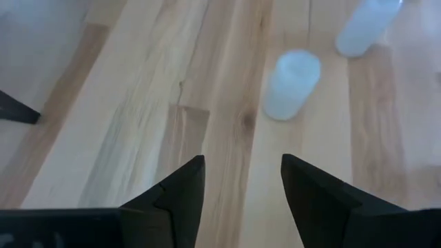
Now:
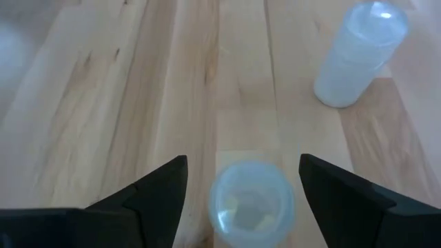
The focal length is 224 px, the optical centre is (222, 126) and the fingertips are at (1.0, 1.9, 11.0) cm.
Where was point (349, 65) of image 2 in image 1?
[362, 24]
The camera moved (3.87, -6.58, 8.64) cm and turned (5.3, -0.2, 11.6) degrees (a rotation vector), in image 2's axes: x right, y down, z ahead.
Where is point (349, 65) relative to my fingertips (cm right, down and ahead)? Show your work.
In image 1: (362, 24)
Lens distortion: small
Corrected for the turn = (362, 24) rotated by (-5.3, 0.2, -11.6) degrees = (337, 23)
Disparity in y = 23 - 65 = -42 px
Pixels from centre = 23 - 126 = -103 px
Depth = (focal length * move down - pixels from centre * move ahead) / disparity = (224 * (-6.58) - (-103) * 8.64) / (-42) = (-1473.92 - (-889.92)) / (-42) = -584 / (-42) = 13.9 cm
Right of the camera = (x - centre x) * depth / focal length = (349 - 222) * 13.9 / 224 = 7.9 cm
Down from the camera = (y - centre y) * depth / focal length = (65 - 126) * 13.9 / 224 = -3.8 cm
From the fingertips = (right, down, depth) - fingertips = (7.9, -3.8, 13.9) - (1.0, 1.9, 11.0) = (6.9, -5.7, 2.9) cm
Is that point where the fingertips would close? no
